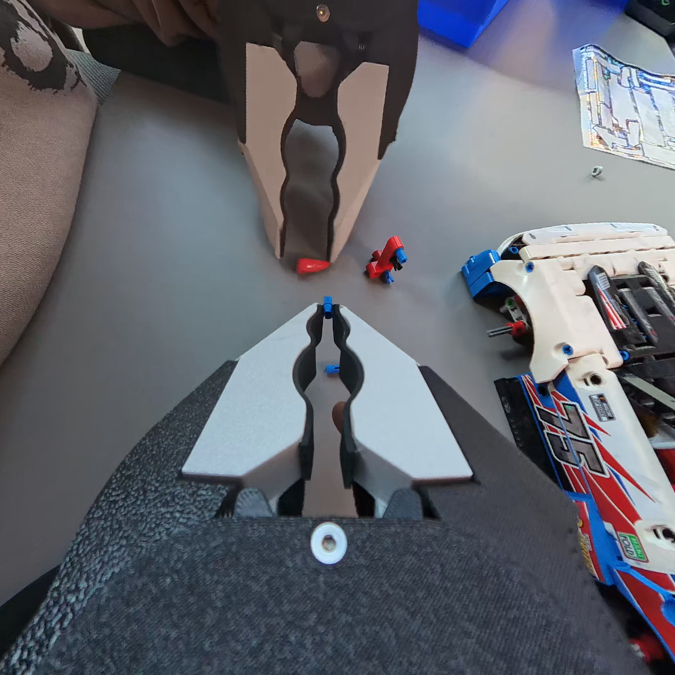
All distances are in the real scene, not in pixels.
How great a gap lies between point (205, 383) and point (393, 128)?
160mm

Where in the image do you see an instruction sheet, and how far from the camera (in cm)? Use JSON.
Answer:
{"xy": [629, 109], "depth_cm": 31.2}

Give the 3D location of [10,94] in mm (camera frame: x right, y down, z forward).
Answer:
(-177, -131, 155)

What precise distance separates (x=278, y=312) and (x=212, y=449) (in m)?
0.12

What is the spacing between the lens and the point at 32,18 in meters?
0.17

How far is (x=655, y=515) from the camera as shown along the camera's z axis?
5.04 inches

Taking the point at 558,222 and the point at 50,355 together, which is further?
the point at 558,222

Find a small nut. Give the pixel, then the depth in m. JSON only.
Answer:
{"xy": [595, 169], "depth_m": 0.267}

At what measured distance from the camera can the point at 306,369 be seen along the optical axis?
102 mm

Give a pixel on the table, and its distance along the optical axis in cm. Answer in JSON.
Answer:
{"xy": [168, 248], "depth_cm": 18.9}

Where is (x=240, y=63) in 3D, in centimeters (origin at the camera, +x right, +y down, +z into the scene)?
(-4.7, -13.1, 14.0)

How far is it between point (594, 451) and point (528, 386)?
42 mm

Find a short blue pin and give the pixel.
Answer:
(327, 305)

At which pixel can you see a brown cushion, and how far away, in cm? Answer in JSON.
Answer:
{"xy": [21, 171], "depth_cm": 15.4}

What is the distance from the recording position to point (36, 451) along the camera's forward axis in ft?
0.46

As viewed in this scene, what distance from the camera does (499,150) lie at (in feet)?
0.87

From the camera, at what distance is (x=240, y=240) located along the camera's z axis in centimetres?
19.8

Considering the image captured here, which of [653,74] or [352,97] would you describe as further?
[653,74]

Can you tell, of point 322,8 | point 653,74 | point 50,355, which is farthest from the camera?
point 653,74

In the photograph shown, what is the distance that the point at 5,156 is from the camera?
148 mm

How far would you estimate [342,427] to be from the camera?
0.532 ft

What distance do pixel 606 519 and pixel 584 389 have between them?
5.9cm
